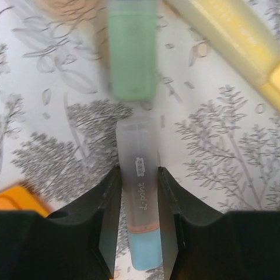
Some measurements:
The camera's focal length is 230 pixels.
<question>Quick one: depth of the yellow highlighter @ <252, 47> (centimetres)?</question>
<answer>Approx. 11.6 cm</answer>
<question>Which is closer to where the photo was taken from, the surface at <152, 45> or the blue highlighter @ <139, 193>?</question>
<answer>The surface at <152, 45></answer>
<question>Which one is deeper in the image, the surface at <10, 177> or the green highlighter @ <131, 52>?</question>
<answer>The surface at <10, 177></answer>
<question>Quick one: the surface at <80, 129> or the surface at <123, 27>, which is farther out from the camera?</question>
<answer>The surface at <80, 129></answer>
